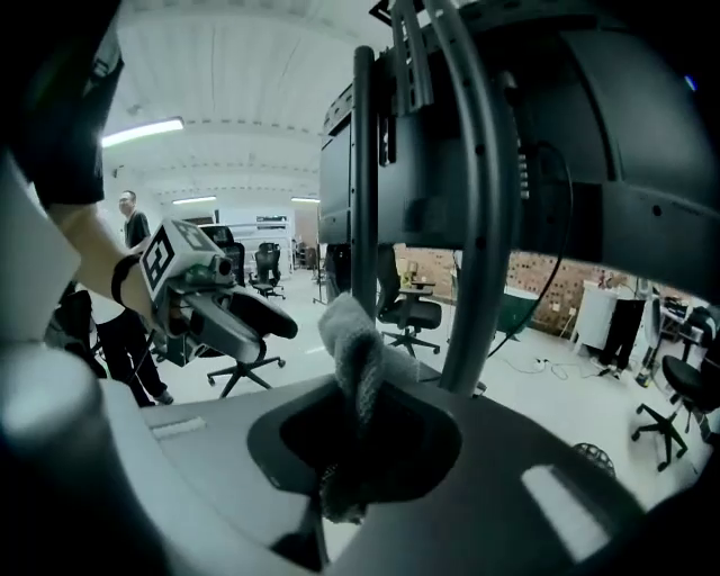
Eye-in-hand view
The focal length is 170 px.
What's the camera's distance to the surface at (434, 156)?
9.6 inches

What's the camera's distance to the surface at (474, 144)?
4.8 inches

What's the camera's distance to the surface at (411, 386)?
3.1 inches

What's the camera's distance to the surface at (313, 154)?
112.0 inches

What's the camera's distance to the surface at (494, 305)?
5.8 inches

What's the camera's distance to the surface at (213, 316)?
4.8 inches

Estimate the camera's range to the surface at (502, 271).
5.5 inches

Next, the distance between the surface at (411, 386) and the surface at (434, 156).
13.6 inches

